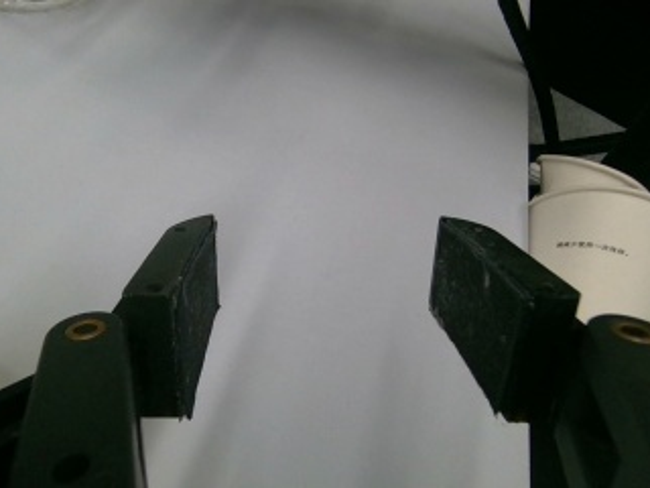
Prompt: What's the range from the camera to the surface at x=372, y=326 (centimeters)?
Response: 20.1 centimeters, roughly.

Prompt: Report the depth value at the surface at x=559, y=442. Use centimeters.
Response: It's 7.4 centimeters away.

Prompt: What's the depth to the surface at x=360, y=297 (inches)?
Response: Somewhere near 8.1 inches.

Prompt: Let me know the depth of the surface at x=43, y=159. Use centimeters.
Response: Looks like 18.4 centimeters.

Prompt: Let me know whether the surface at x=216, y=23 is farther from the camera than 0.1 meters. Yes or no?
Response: Yes.

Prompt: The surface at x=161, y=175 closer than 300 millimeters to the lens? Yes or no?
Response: Yes.

